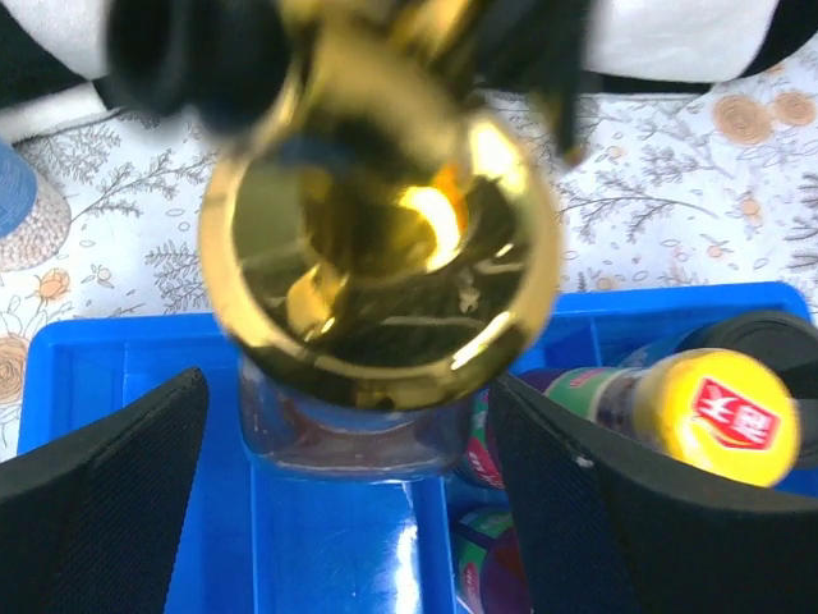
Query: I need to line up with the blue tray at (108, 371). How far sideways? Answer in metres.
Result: left by 0.125 metres
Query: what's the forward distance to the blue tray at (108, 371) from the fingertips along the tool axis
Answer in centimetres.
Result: 7.4 centimetres
